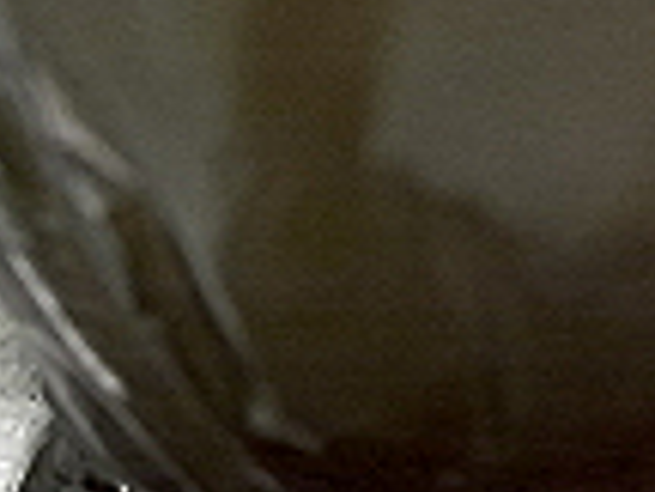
**Which is at less depth: point x=15, y=367 or point x=597, y=233?**
point x=597, y=233

**Give an estimate of the distance between point x=597, y=233 and point x=627, y=252. Give it in millimetres.**
6

**Work out how far point x=15, y=367 is from point x=645, y=118. Give it in millimetres.**
160

**what depth is point x=57, y=434 at
Give it in millimetres.**
148

